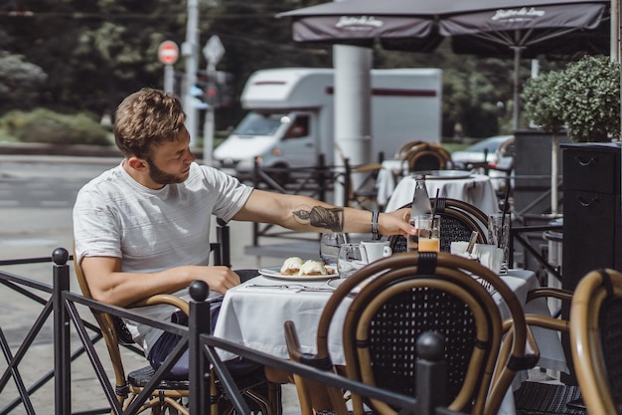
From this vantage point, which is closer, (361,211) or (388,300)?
(388,300)

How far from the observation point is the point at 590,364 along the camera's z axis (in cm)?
237

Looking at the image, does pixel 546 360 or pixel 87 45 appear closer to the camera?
pixel 546 360

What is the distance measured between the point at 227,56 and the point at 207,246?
161 ft

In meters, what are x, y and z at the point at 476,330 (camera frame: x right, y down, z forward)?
(0.46, 0.34, 3.03)

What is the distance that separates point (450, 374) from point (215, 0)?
50.4 metres

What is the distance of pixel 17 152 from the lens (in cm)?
3878

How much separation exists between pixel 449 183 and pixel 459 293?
6.75 metres

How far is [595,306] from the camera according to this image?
251 centimetres

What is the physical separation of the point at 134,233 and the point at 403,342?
138 cm

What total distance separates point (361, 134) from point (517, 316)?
1105 cm

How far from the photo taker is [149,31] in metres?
50.6

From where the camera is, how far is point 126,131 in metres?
3.94

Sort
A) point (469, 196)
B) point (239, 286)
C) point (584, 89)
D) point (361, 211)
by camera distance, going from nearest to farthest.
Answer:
1. point (239, 286)
2. point (361, 211)
3. point (584, 89)
4. point (469, 196)

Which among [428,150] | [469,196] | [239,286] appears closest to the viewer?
[239,286]

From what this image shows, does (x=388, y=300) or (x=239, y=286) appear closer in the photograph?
(x=388, y=300)

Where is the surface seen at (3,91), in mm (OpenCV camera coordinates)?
(-12624, -4772, 44562)

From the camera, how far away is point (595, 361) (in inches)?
94.0

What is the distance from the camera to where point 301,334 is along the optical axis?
11.2 ft

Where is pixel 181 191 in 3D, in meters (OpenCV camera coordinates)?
(-0.50, -0.06, 4.21)

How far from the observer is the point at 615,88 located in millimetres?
6457

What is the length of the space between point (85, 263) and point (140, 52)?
47.4m

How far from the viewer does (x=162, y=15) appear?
5081 cm
